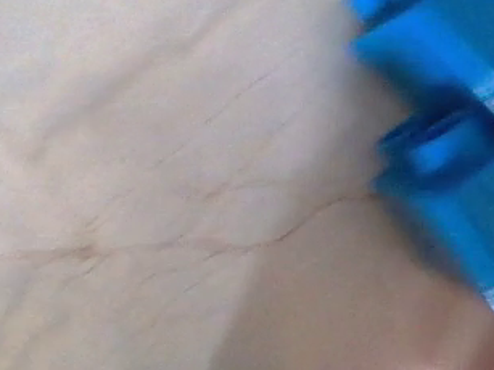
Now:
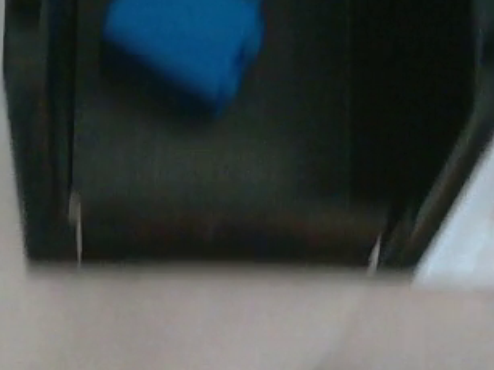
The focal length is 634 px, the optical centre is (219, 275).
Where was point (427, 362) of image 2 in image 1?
out of view
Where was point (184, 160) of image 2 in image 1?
out of view
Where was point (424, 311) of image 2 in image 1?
out of view
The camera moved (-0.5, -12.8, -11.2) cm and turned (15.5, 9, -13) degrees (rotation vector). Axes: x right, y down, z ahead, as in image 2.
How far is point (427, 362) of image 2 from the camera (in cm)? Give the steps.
Match in image 1: out of view, so can't triangulate
Depth: about 23.4 cm
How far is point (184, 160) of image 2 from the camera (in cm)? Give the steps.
Match in image 1: out of view, so can't triangulate
Depth: about 21.7 cm
